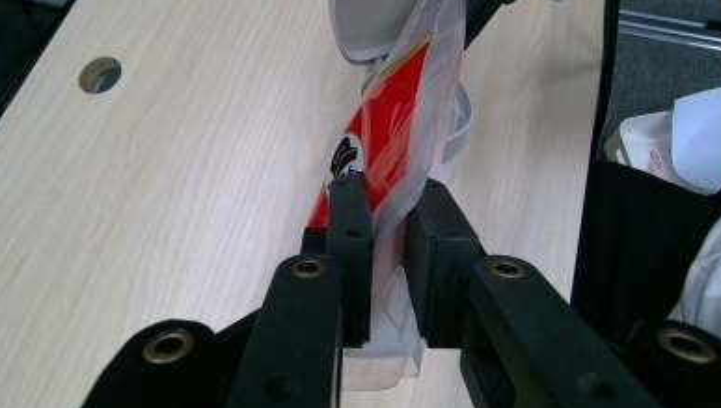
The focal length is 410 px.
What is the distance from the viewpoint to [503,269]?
0.078 meters

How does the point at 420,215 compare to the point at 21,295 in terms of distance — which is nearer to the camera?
the point at 420,215

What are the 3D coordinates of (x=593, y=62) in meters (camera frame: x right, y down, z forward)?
(0.235, -0.143, 0.409)

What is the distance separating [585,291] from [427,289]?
392 millimetres

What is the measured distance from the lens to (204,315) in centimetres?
34.9

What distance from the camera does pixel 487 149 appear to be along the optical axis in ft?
1.261

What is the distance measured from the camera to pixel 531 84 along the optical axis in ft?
1.330

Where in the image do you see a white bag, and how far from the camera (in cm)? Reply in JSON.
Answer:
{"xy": [699, 133], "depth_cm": 91.5}

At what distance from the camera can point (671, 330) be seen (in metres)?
0.063

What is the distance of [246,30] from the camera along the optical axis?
45.4 centimetres

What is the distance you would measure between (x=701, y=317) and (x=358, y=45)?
0.364m

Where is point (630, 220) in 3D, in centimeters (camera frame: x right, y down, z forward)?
(28.2, 1.8, 42.2)

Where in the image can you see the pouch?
(386, 161)

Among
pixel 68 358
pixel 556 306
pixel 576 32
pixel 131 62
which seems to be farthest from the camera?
pixel 131 62

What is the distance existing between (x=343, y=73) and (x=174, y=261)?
0.250 meters

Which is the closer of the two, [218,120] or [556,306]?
[556,306]

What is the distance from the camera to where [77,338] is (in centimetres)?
35.0

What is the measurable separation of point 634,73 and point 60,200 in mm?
1311

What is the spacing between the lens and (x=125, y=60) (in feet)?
1.482
